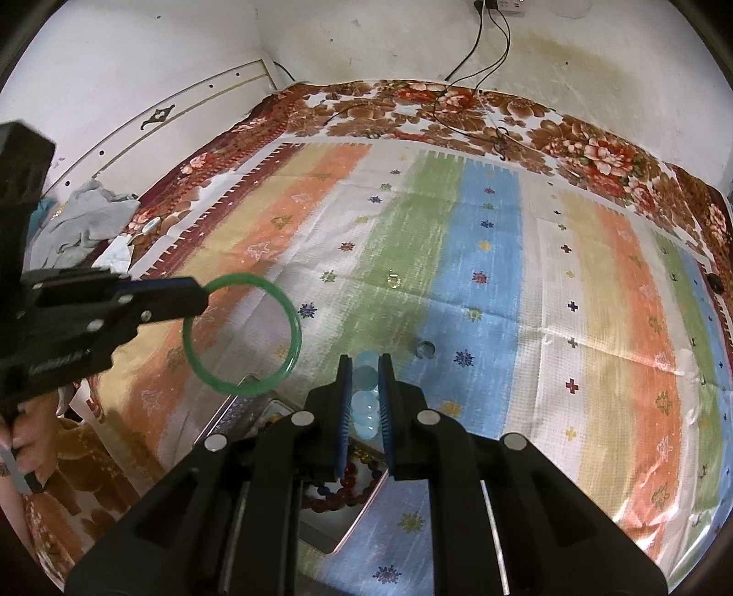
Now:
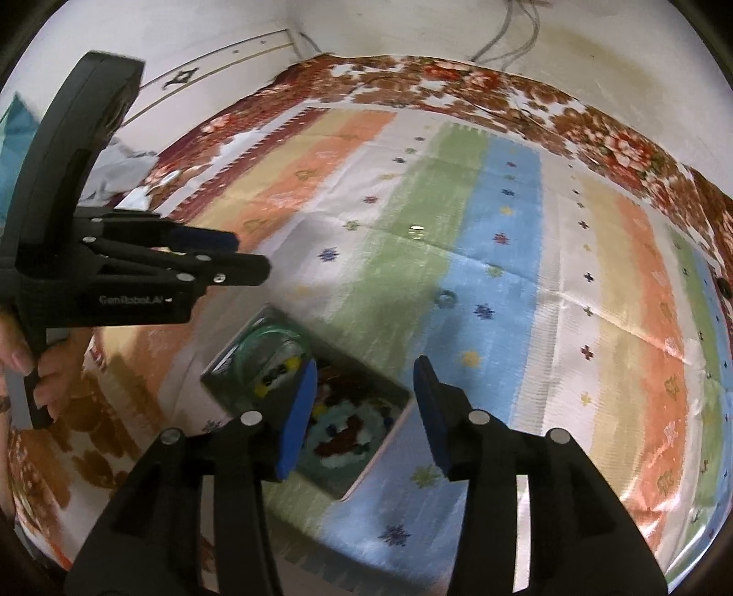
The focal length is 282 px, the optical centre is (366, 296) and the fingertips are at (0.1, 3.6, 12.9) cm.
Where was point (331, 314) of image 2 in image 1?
[313, 372]
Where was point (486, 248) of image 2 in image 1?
[465, 290]
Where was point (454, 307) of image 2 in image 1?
[434, 357]
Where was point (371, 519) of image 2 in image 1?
[364, 561]
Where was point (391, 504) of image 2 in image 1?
[381, 548]
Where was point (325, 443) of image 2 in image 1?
[320, 500]
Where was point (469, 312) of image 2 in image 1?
[449, 361]
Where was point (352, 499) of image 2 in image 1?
[346, 545]
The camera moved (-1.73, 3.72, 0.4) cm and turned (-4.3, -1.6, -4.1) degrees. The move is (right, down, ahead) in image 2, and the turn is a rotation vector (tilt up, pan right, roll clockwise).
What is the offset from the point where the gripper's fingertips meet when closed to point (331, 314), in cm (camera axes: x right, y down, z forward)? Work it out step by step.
In image 1: (313, 372)
Lens distortion: too large to triangulate
Depth by eye ≈ 29.4 cm
Right of the camera = (x - centre x) × depth / focal length = (331 - 366) × 29.4 / 282 = -3.6 cm
Down from the camera = (y - centre y) × depth / focal length = (314 - 296) × 29.4 / 282 = 1.9 cm
From the fingertips = (right, down, depth) - fingertips = (-3.6, 1.9, 29.4) - (0.1, 3.6, 12.9) = (-3.7, -1.7, 16.5) cm
Between the fingers? no
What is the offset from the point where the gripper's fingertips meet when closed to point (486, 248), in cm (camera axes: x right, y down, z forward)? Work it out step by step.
In image 1: (465, 290)
Lens distortion: too large to triangulate
Depth by eye ≈ 33.0 cm
Right of the camera ≈ 15.2 cm
Down from the camera ≈ -6.1 cm
From the fingertips = (right, down, depth) - fingertips = (15.2, -6.1, 33.0) - (0.1, 3.6, 12.9) = (15.1, -9.7, 20.1) cm
Between the fingers? no
